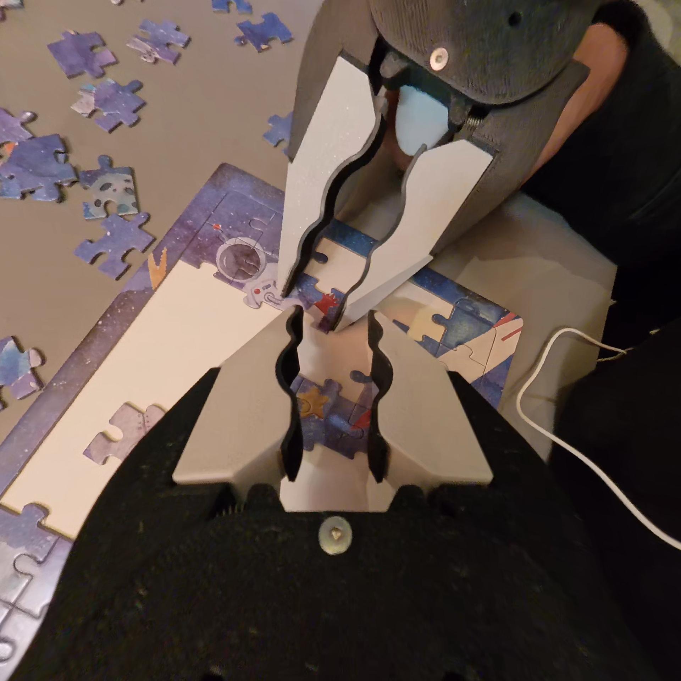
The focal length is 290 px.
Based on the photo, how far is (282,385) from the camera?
88 mm

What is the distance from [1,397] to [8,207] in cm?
10.3

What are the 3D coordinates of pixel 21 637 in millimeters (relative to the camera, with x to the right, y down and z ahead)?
(-130, 121, 116)

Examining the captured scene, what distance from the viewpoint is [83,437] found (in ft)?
0.447

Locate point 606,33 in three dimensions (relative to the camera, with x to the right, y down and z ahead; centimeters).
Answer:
(12.0, -13.9, 12.9)

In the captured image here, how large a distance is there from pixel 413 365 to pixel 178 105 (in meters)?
0.225

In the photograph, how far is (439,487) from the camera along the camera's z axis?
6.3cm

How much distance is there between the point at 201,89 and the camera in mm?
190

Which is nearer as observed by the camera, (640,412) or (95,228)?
(640,412)

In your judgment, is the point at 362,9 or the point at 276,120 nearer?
the point at 362,9

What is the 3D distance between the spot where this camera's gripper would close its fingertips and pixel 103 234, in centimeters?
14.1

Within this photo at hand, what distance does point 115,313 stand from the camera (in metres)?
0.150

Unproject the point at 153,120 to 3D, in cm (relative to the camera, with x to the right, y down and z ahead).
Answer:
(-11.8, -13.9, 18.0)

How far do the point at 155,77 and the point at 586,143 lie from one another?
0.890ft

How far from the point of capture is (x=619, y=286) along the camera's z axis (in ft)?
0.689

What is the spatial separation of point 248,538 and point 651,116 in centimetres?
25.4

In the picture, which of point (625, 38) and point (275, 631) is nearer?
point (275, 631)

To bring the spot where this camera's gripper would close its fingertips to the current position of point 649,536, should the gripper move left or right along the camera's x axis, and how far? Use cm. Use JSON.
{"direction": "right", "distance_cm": 12.5}

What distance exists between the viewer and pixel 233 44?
0.203m

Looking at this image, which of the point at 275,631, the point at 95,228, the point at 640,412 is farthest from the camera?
the point at 95,228

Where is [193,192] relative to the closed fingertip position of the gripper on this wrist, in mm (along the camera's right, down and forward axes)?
(-89, -75, 20)

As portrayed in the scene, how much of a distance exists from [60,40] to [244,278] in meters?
0.198

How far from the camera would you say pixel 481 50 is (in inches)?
3.74

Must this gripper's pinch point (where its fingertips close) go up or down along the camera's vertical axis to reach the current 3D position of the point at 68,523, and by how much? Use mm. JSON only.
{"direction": "down", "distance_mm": 96}

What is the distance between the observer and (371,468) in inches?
5.82

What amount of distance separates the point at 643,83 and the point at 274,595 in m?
0.253

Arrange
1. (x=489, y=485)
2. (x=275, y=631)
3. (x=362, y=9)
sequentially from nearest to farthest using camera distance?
(x=275, y=631) → (x=489, y=485) → (x=362, y=9)
